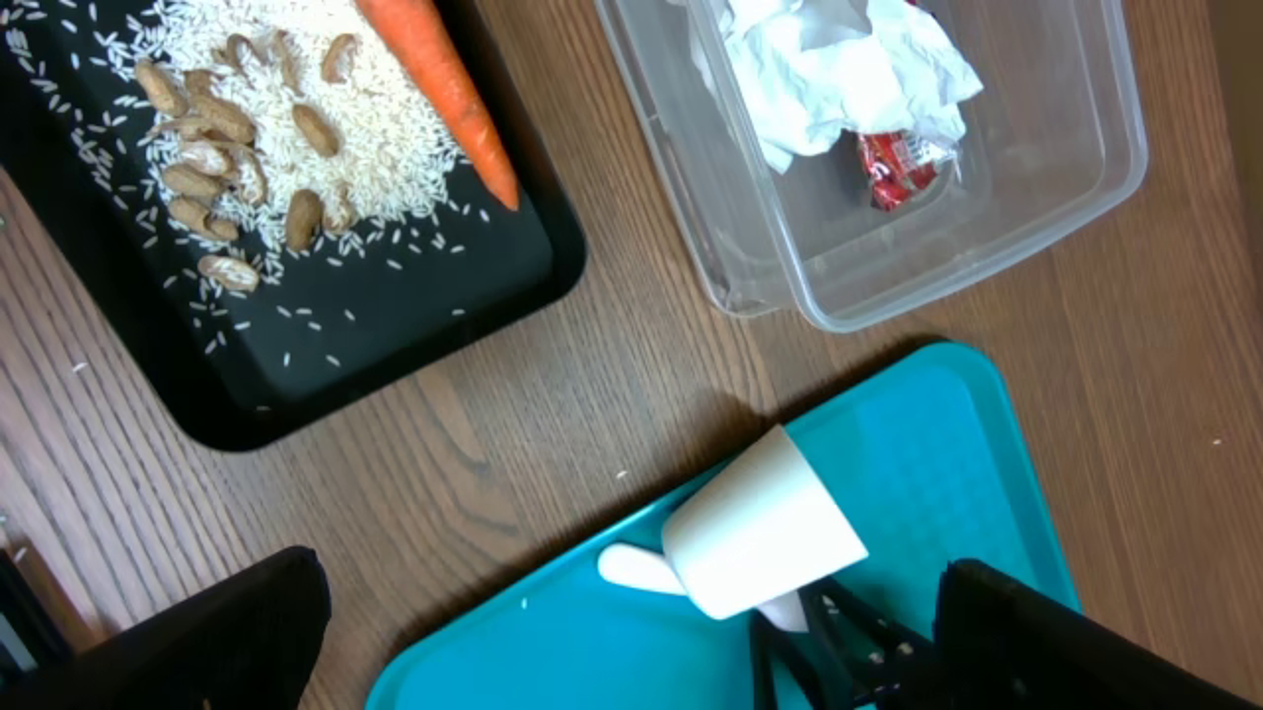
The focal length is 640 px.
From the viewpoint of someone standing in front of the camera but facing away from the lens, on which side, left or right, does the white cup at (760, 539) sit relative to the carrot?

right

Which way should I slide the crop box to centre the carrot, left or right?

left

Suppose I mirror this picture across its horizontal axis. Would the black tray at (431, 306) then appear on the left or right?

left

